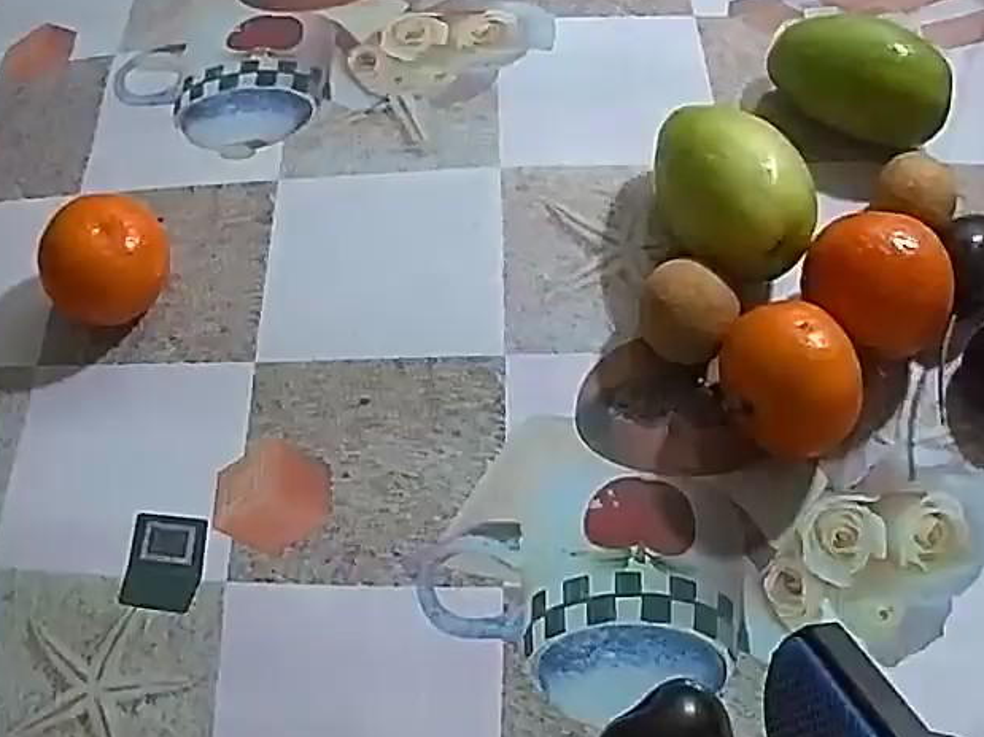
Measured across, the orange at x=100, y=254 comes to 3.6 centimeters.
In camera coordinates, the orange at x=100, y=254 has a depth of 25.4 centimeters.
